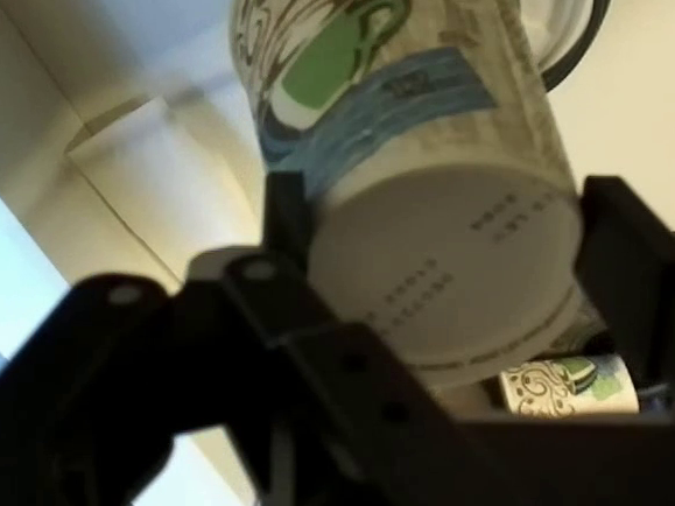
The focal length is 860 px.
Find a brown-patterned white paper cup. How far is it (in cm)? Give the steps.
Position in the image: (379, 41)
Edge pixels: (292, 171), (544, 98)
Span in the image = sqrt((544 - 292)^2 + (171 - 98)^2) = 262 px
Actual span: about 5.2 cm
Depth = focal length * actual span / span in the image = 860 * 5.2 / 262 = 17.1 cm
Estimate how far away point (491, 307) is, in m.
0.160
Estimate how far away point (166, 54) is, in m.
0.557
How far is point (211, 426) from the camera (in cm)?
12.1
